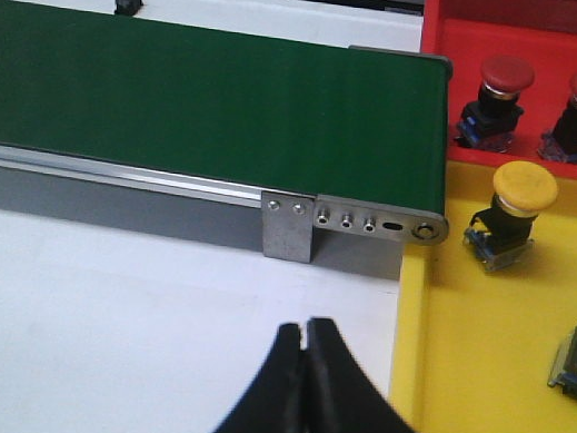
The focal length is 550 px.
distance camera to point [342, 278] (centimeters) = 37.2
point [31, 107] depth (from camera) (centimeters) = 37.1
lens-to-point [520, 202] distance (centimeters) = 31.5
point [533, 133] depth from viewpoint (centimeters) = 45.7
